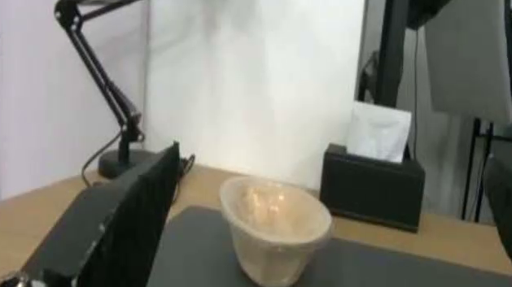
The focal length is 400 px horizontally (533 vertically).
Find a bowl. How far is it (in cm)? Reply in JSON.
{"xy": [276, 240], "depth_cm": 43.6}
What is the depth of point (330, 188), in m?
0.772
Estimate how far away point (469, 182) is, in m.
2.735
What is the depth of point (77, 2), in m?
0.789
